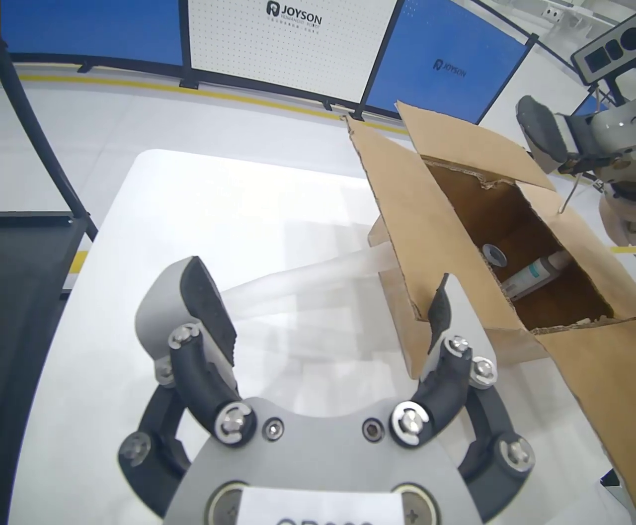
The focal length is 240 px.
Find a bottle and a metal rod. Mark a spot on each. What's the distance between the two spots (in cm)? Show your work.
Bottle: pixel (544, 270), depth ≈ 35.5 cm
Metal rod: pixel (533, 39), depth ≈ 189.0 cm
Offset across the image ≈ 262.8 cm
Depth offset = 189.0 − 35.5 = 153.5 cm
Total distance = √(offset across the image² + depth offset²) = √(262.8² + 153.5²) = 304.3 cm
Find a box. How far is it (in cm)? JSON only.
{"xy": [471, 188], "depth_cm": 35.5}
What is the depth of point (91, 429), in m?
0.188
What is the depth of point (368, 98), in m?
2.160
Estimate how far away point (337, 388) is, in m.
0.264
